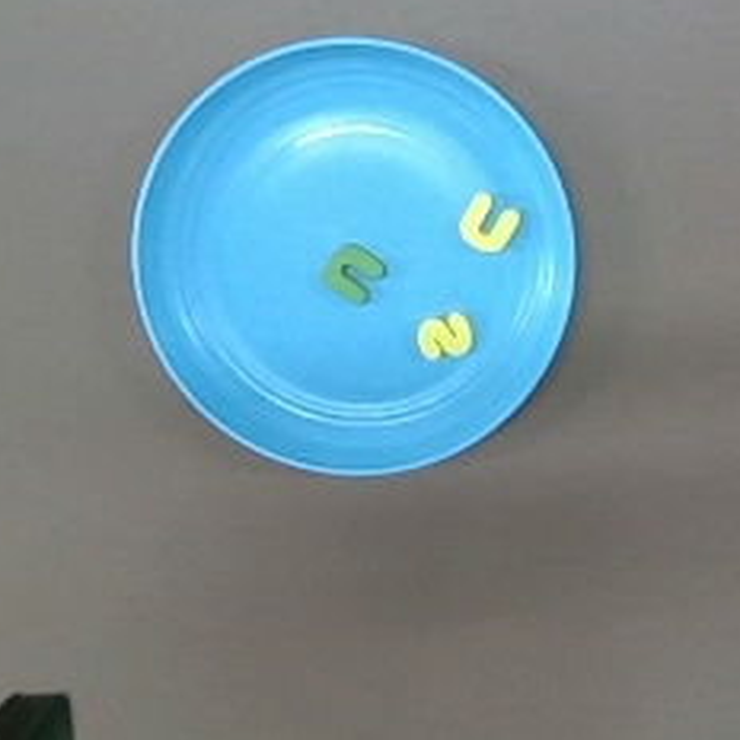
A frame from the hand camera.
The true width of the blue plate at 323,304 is 197 millimeters.
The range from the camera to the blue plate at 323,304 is 572 millimeters.
